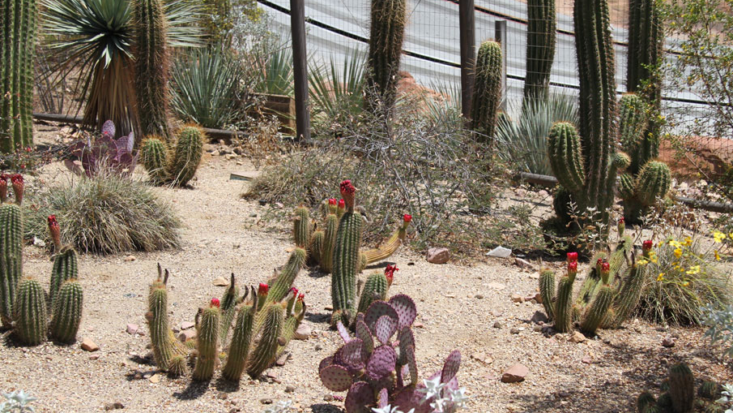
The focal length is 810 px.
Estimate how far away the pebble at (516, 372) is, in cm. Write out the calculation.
Edges: (502, 373), (528, 373)
True span: about 13.6 cm
Span in the image = 528 - 502 = 26 px
Distance from the camera = focal length * true span / span in the image = 810 * 13.6 / 26 = 423.7 cm
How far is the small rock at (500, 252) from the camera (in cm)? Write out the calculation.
Edges: (486, 253), (511, 254)
True span: about 19.4 cm
Span in the image = sqrt((511 - 486)^2 + (254 - 253)^2) = 25 px
Distance from the camera = focal length * true span / span in the image = 810 * 19.4 / 25 = 628.6 cm
